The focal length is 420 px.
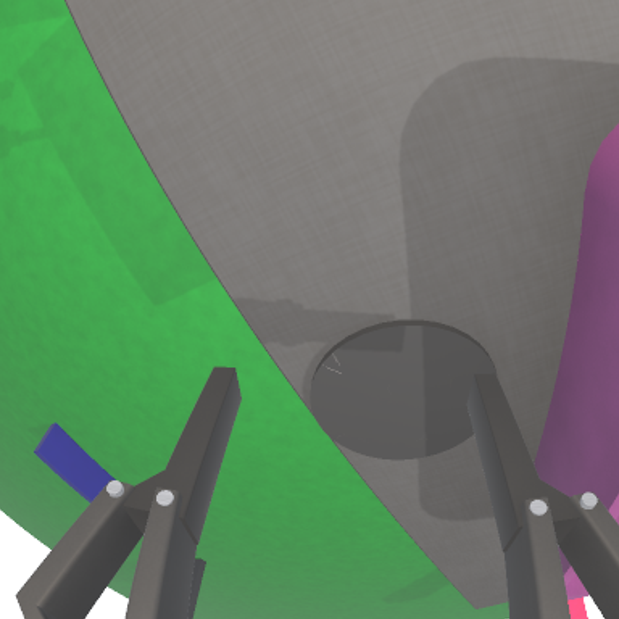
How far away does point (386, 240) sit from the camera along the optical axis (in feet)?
0.480

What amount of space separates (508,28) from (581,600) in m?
2.154

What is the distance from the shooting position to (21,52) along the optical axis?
0.913 metres

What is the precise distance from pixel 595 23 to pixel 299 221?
0.129 metres

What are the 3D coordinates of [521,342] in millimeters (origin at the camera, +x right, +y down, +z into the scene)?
(91, 15, 163)

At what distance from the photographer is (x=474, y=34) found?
0.103 m

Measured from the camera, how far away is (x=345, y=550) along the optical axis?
7.110 feet

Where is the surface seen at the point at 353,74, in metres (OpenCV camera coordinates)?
(0.012, -0.074, 0.117)

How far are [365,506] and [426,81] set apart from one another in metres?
2.045

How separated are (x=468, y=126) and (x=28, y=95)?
1.426 m

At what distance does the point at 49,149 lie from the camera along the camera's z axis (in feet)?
3.552

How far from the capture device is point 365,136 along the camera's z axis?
0.127 metres

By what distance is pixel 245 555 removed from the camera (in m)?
2.365

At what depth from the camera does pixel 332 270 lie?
0.155 m

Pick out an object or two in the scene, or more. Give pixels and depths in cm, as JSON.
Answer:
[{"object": "coaster", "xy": [398, 389], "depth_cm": 17.8}]
